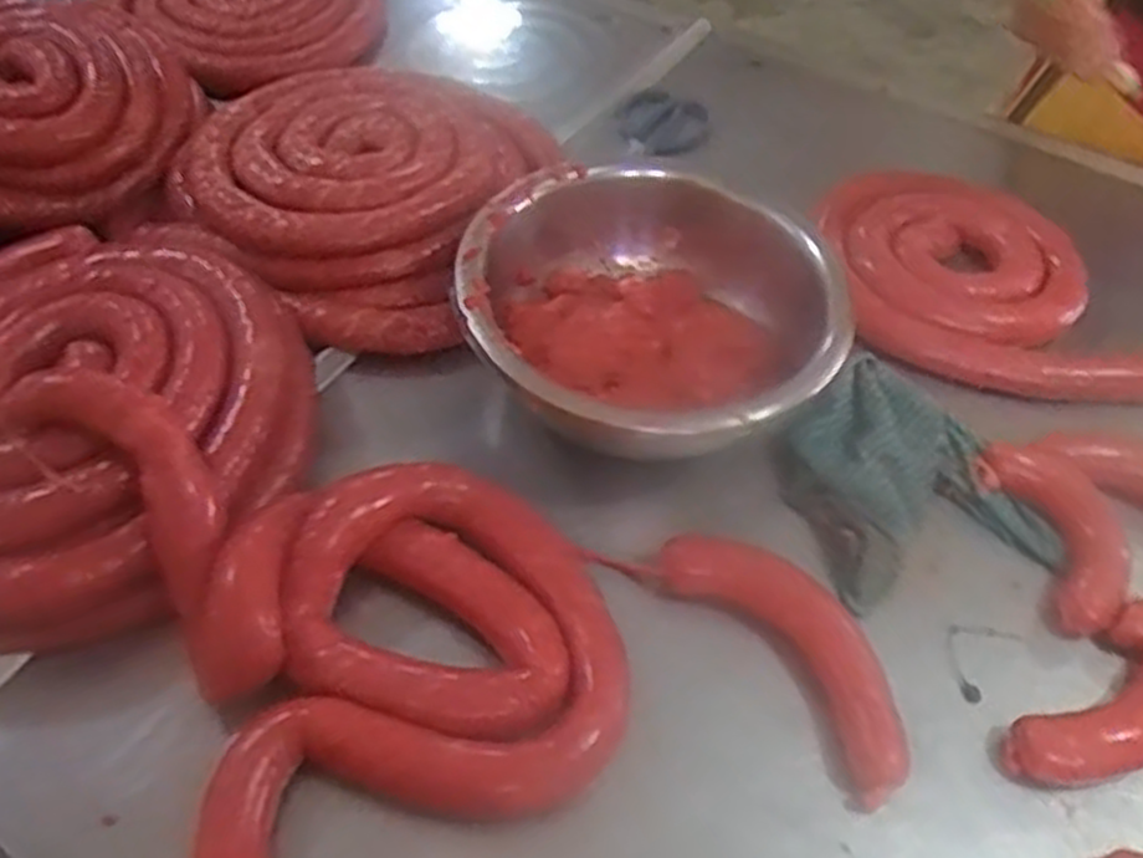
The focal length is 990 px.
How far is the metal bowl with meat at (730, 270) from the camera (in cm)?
77.4
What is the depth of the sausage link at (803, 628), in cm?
65.7
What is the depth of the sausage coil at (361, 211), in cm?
89.5
